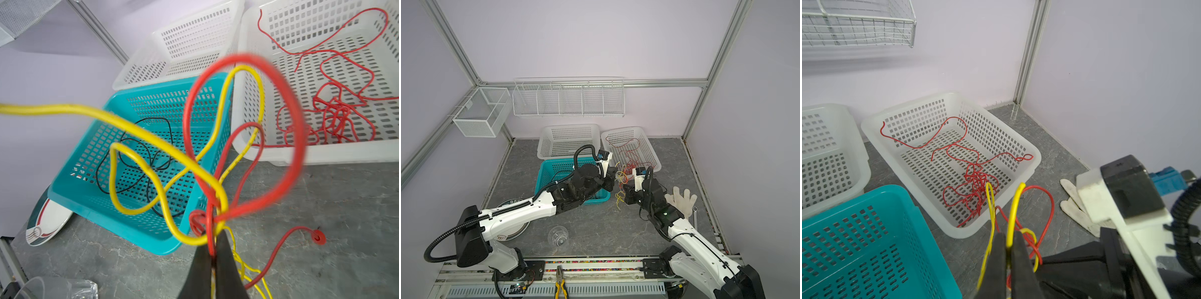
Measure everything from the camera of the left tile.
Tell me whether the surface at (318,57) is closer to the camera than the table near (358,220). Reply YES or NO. NO
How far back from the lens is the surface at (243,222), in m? Roughly 0.256 m from the viewpoint.
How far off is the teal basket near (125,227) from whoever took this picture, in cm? The teal basket near (125,227) sits about 22.0 cm away.
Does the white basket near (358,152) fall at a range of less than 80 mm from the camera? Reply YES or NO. NO
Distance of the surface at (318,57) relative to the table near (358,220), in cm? approx 29.3 cm
